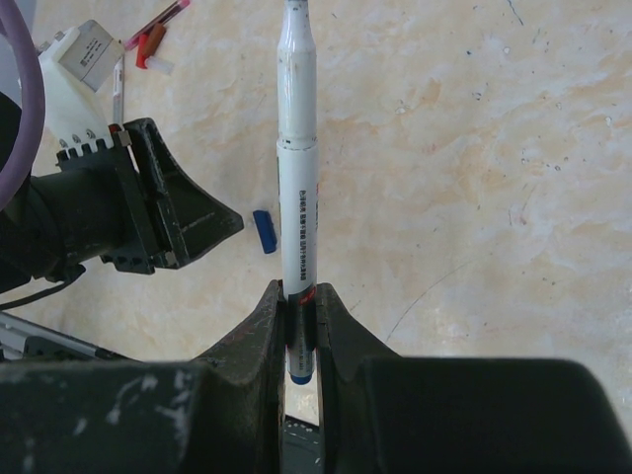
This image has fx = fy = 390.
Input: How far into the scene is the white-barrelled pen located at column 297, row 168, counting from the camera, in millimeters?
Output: 92 millimeters.
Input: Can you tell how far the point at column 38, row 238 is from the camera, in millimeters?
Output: 204 millimeters.
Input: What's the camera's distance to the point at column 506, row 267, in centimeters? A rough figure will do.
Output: 26 centimeters.
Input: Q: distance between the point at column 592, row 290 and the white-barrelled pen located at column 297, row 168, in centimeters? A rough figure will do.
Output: 23 centimeters.
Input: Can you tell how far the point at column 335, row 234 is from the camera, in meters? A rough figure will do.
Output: 0.33 meters.
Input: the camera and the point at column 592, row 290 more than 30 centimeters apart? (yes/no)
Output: No.
